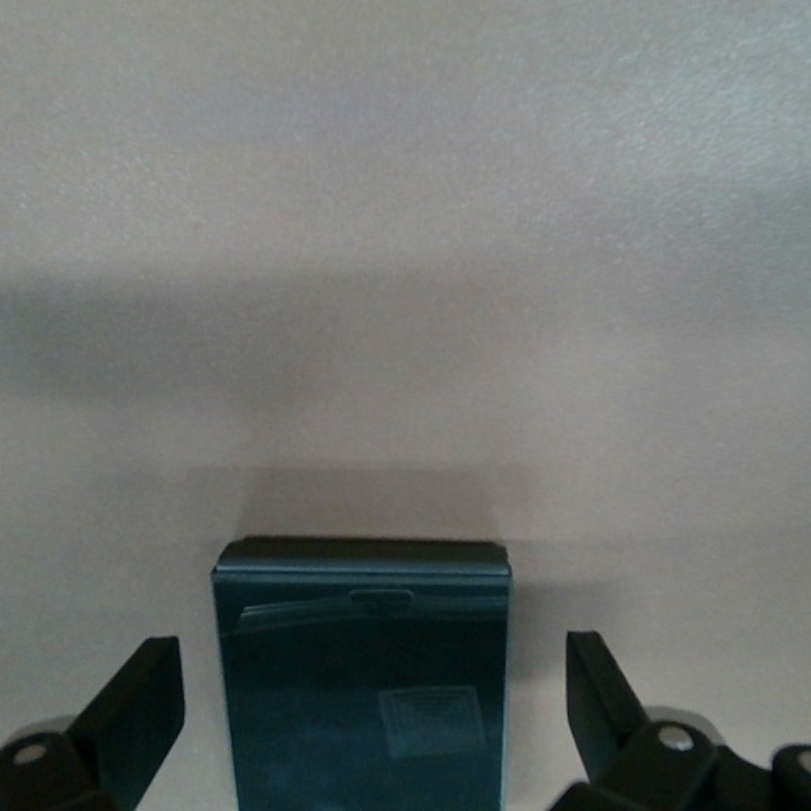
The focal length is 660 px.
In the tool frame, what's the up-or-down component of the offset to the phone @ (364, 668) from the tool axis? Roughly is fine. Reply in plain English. In the gripper's own frame, the phone @ (364, 668)'s up/down displacement from the approach line is 3 millimeters down.
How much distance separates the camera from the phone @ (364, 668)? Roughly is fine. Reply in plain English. The camera sees the phone @ (364, 668) at a depth of 159 millimeters.
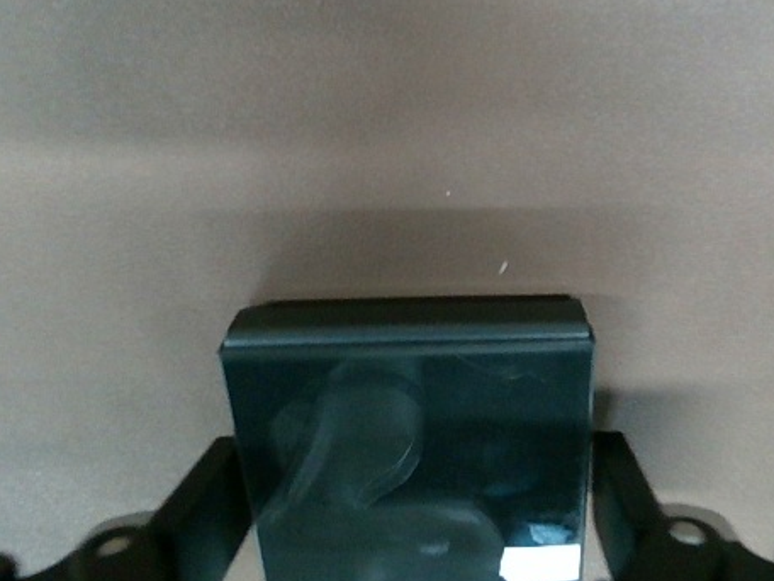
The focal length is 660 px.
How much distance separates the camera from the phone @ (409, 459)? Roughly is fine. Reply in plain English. The camera sees the phone @ (409, 459) at a depth of 131 millimeters.
